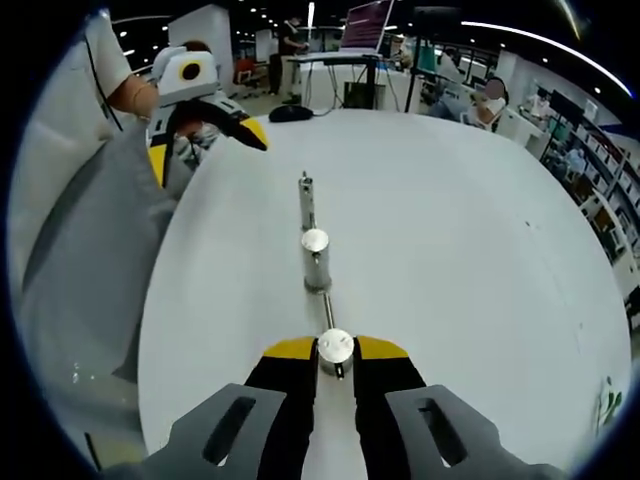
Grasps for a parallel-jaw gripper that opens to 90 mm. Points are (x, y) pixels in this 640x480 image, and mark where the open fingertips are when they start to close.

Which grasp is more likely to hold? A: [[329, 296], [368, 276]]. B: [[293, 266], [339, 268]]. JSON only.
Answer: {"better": "B", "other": "misses"}

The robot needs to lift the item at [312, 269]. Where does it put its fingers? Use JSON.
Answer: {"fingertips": [[298, 249], [337, 280]]}

